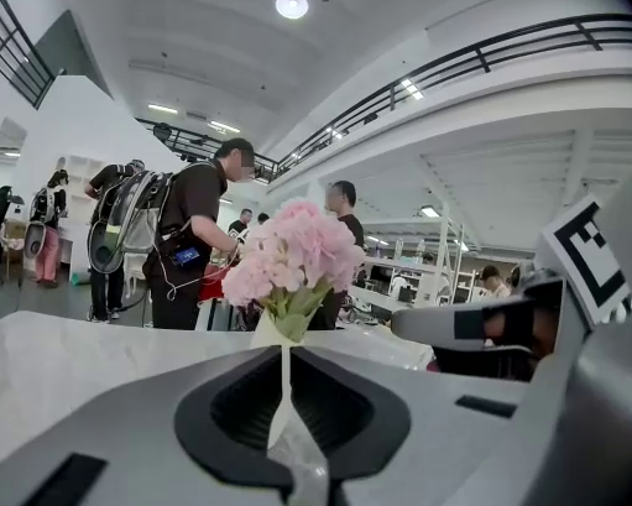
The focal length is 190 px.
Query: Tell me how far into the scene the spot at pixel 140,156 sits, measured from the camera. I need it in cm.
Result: Approx. 217.7 centimetres.
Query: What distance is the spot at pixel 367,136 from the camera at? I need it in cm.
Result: Approx. 221.8 centimetres.
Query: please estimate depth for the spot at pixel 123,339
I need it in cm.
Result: Approx. 27.8 centimetres.
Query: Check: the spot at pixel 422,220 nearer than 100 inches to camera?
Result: Yes.
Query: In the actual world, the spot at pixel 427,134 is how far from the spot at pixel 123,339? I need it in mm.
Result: Approx. 2521 millimetres.
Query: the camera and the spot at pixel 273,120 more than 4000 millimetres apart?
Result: Yes.
